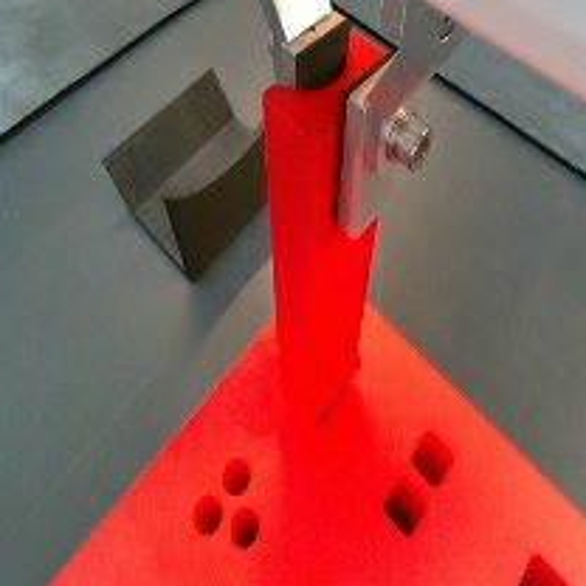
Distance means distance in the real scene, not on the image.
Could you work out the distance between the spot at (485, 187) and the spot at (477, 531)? The estimated distance from the spot at (477, 531) to the spot at (485, 187) is 235 millimeters.
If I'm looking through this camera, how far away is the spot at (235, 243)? In this image, the depth of the spot at (235, 243) is roughly 362 millimeters.
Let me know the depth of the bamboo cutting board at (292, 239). This photo doesn't show any bamboo cutting board.
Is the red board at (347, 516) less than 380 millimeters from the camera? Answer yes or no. Yes
